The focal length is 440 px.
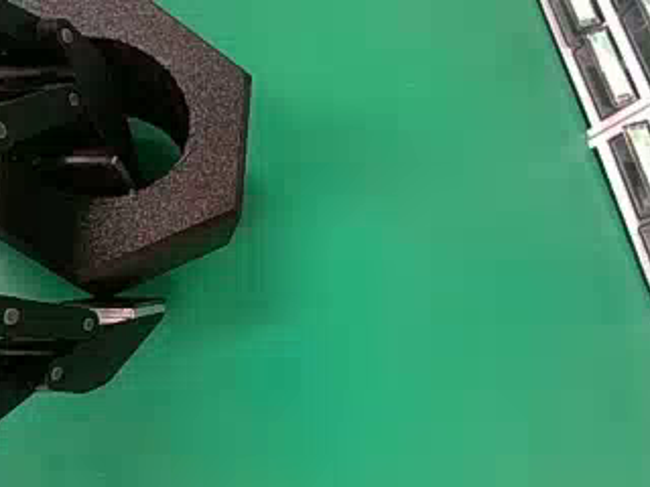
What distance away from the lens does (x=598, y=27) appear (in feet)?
1.21

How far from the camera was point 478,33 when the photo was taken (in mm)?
363

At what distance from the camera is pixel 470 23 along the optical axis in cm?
36.2

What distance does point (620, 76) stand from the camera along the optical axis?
357mm

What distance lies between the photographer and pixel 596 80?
0.37 m

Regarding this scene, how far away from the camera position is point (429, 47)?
33.7 cm

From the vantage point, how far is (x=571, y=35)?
0.39 meters

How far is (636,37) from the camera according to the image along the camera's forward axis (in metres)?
0.34

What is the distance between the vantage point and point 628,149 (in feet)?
1.16
